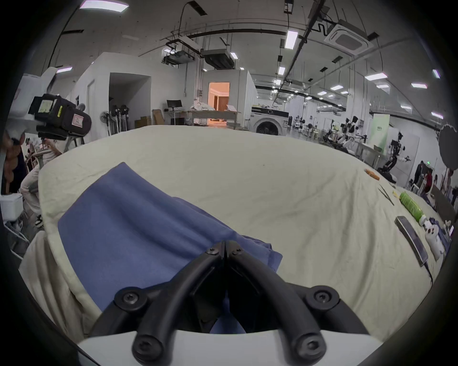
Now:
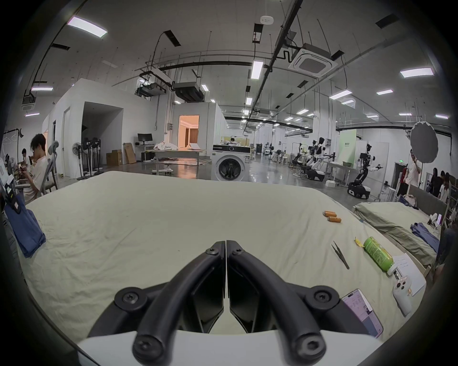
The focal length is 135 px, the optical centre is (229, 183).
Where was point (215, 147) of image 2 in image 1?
[253, 109]
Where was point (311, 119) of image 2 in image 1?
[345, 97]
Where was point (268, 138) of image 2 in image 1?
[299, 111]
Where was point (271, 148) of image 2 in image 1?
[302, 121]
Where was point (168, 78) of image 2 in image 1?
[196, 45]
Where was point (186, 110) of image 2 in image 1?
[216, 77]
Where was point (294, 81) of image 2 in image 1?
[329, 55]
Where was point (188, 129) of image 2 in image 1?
[217, 96]
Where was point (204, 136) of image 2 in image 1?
[235, 103]
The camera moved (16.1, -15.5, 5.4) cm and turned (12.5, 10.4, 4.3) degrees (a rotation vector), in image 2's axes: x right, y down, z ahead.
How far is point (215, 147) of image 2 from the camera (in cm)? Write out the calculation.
Same point in image 1: (253, 109)
Lens distortion: too large to triangulate
Estimated depth: about 201.5 cm
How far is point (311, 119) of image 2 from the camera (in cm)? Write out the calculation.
Same point in image 1: (345, 97)
Lens distortion: too large to triangulate
Estimated depth: about 697.1 cm
